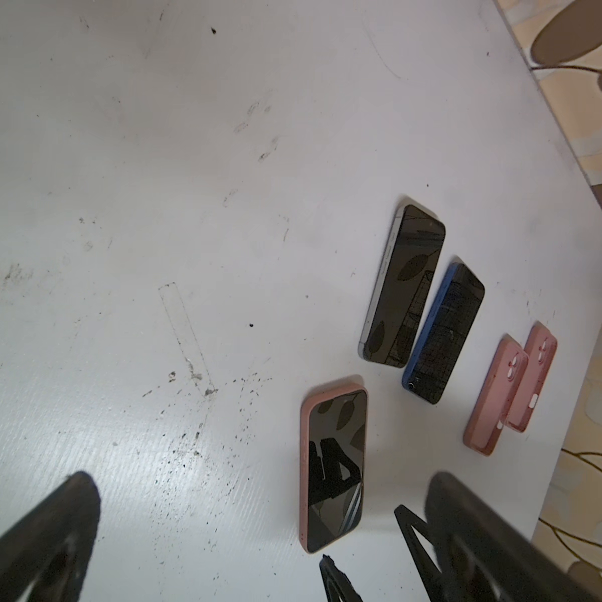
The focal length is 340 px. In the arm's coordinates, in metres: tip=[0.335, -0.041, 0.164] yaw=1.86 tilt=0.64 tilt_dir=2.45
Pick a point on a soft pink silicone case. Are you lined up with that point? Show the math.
Soft pink silicone case: pixel (320, 398)
Spot straight below the gripper: (139, 356)
Offset right in the picture: about 0.150 m
Offset up in the picture: about -0.055 m
Picture right, in the arm's axes = (cos(yaw), sin(yaw)) = (cos(1.86), sin(1.86)) = (-0.285, 0.958)
Picture up, in the arm's axes = (-sin(yaw), cos(yaw)) = (-0.958, -0.285)
Move = offset right * picture right + offset up * picture up = 0.150 * (-0.285, 0.958) + (-0.055) * (-0.958, -0.285) = (0.010, 0.159) m
Target = tip + move = (0.335, -0.041) + (0.010, 0.159) = (0.345, 0.118) m
Distance to move = sqrt(0.010^2 + 0.159^2) = 0.159 m
Lined up (within 0.02 m)? 0.159 >= 0.02, so no
